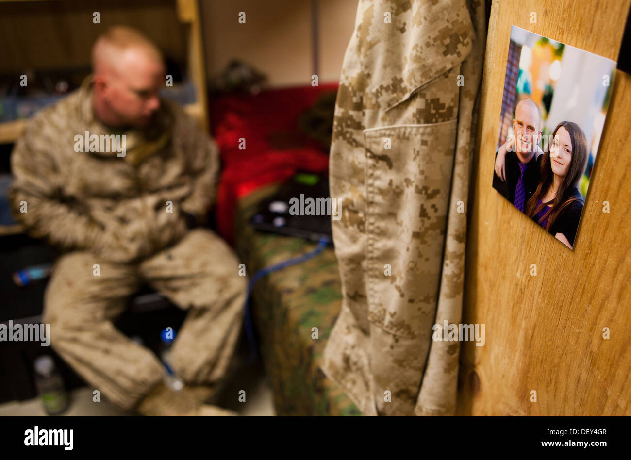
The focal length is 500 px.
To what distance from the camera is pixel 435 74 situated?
0.68 m

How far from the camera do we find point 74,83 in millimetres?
2234

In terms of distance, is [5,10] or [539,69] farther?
[5,10]

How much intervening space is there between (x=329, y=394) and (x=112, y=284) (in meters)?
0.94

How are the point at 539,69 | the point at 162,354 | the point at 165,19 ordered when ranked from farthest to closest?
the point at 165,19
the point at 162,354
the point at 539,69

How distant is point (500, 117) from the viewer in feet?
2.20

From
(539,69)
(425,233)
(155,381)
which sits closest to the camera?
(539,69)

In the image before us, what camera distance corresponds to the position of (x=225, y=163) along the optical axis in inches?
84.7

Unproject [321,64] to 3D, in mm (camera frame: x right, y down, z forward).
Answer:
(33, -912, 2783)

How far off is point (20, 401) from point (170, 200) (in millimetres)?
894

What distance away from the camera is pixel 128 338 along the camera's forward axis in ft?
5.60

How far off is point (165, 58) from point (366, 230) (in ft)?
6.18

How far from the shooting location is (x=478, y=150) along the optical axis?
75 cm

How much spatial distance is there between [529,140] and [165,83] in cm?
143

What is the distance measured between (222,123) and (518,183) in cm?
187

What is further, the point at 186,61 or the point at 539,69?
the point at 186,61

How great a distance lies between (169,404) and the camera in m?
1.56

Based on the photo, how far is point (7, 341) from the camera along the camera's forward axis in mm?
1663

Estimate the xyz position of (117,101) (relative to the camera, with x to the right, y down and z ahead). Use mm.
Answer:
(-619, -404, 1580)

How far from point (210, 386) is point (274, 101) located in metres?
1.48

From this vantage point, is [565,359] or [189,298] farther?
[189,298]

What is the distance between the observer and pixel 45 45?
224 cm

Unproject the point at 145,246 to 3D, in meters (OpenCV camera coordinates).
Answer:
(-0.58, 0.06, 1.73)
